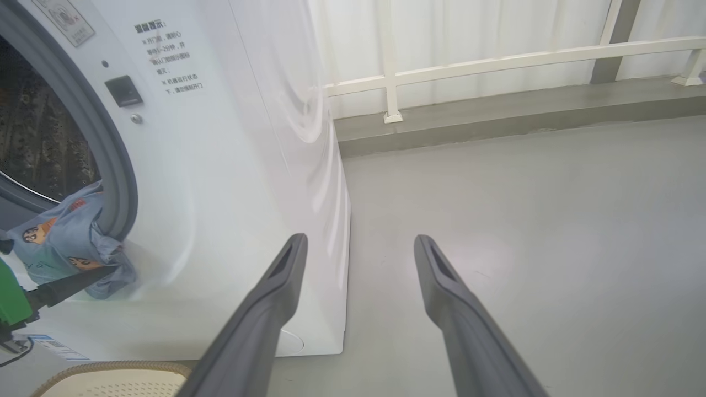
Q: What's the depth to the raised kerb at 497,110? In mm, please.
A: Roughly 1030 mm
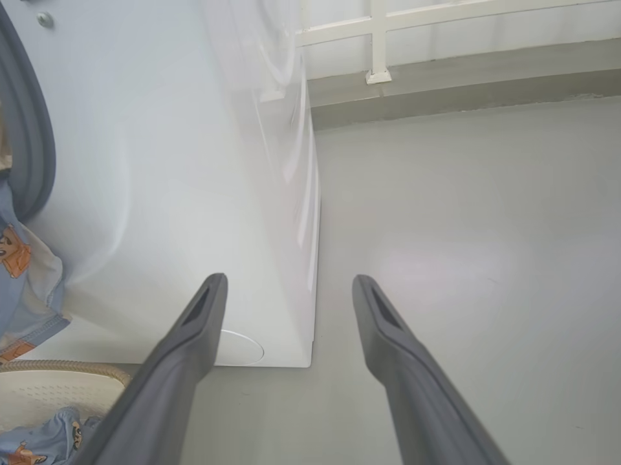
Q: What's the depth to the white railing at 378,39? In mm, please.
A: Roughly 997 mm
